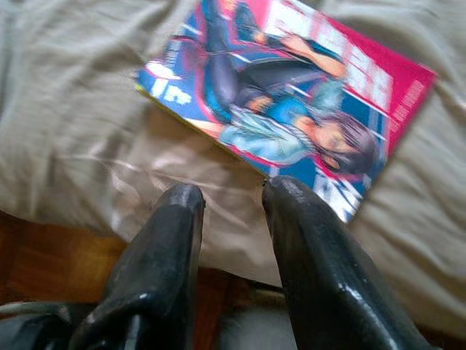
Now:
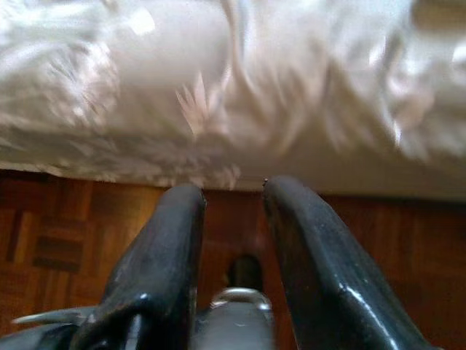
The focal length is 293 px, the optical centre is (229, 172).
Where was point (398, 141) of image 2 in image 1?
hidden
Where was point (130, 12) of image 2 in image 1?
out of view
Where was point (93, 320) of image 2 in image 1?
on the gripper
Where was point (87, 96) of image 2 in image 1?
out of view
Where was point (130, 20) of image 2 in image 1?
out of view
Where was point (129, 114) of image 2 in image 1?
out of view
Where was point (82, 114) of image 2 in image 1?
out of view
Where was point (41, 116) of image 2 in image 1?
out of view
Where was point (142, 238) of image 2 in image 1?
on the gripper
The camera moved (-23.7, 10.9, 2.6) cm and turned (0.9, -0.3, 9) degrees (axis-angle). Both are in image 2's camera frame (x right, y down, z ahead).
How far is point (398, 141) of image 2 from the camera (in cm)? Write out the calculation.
Same point in image 1: hidden, so can't triangulate
Estimated depth ≈ 27.7 cm
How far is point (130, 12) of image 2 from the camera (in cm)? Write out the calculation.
Same point in image 1: out of view, so can't triangulate
Estimated depth ≈ 28.7 cm
